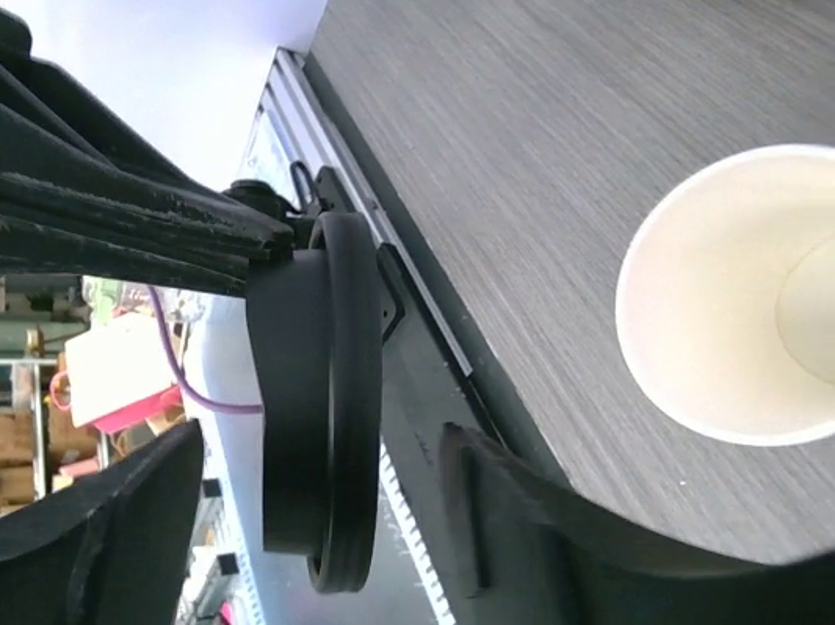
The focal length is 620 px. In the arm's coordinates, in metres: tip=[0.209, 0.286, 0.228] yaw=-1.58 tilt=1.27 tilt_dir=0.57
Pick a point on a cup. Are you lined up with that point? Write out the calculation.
Cup: at (726, 292)
Going straight down, the gripper lands at: (778, 420)
Gap right in the image ≈ 0.005 m (measured in the arm's xy plane; from this camera angle, the point appears left of the landing spot)
Gap up in the image ≈ 0.049 m
Image right, in the arm's axes = (cos(yaw), sin(yaw)) = (cos(-1.58), sin(-1.58)) = (-0.009, -1.000)
Image up, in the arm's axes = (-sin(yaw), cos(yaw)) = (1.000, -0.009)
Move = gap right × image right + gap up × image up = 0.005 × (-0.009, -1.000) + 0.049 × (1.000, -0.009) = (0.049, -0.005) m
New position = tip + move = (0.209, 0.286) + (0.049, -0.005) = (0.258, 0.281) m
Length of the move = √(0.049² + (-0.005)²) = 0.049 m
Lined up (within 0.02 m)? 0.049 ≥ 0.02, so no
